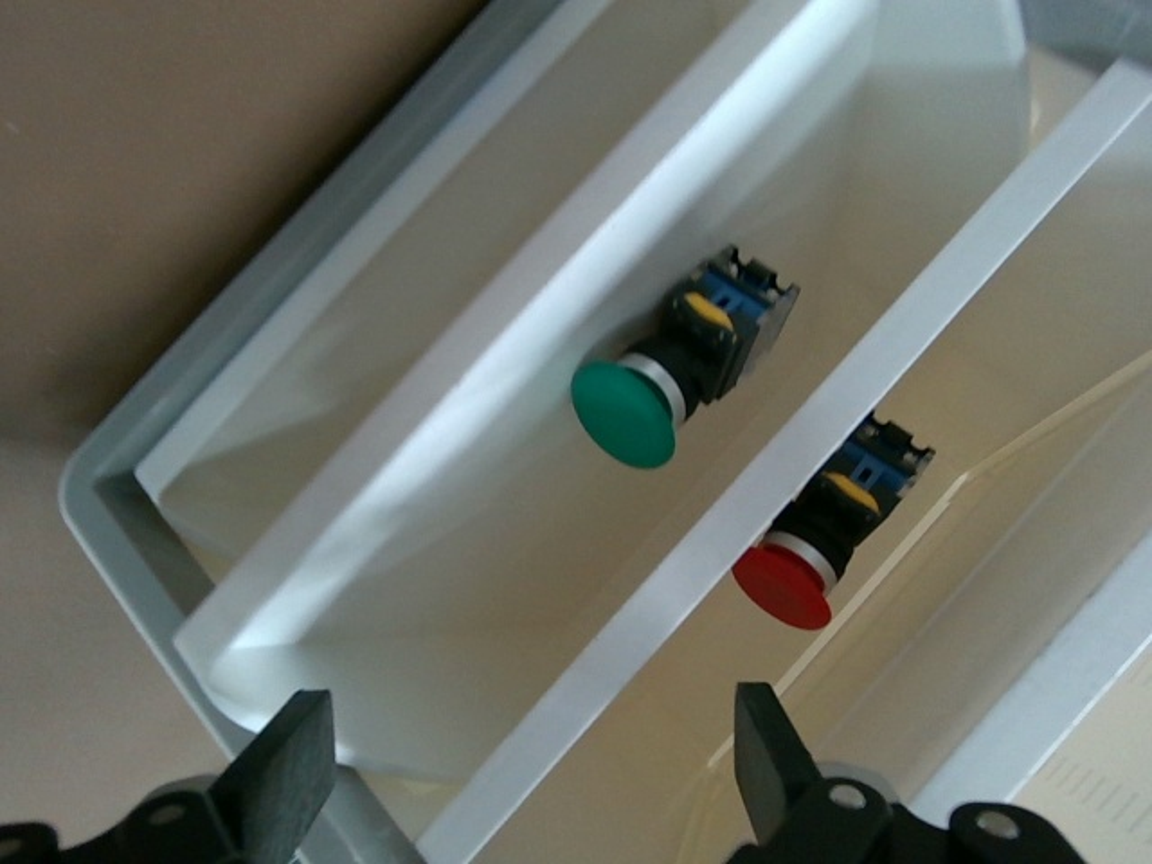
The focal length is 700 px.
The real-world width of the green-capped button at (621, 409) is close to 4cm.
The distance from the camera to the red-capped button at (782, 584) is 24cm.
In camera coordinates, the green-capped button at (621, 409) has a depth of 20cm.
